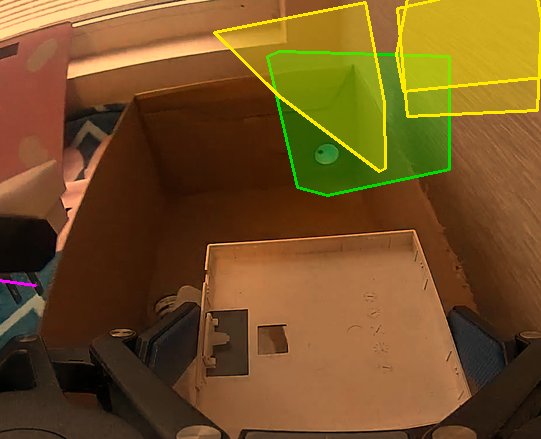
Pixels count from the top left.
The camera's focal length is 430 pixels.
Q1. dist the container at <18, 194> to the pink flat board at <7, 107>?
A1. About 0.535 metres.

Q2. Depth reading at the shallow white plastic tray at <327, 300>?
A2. About 0.147 metres.

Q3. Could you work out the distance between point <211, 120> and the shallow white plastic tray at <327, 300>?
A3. About 0.294 metres.

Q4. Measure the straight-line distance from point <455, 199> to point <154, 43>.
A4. About 0.527 metres.

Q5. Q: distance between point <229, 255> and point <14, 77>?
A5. About 0.592 metres.

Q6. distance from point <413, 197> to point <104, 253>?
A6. About 0.213 metres.

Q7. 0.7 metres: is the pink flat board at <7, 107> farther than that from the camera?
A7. No.

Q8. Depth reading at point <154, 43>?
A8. About 0.630 metres.

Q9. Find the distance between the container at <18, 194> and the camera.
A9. About 0.140 metres.

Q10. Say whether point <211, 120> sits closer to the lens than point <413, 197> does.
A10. No.

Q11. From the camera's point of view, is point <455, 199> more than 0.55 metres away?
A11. No.

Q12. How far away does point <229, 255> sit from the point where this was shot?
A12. About 0.163 metres.

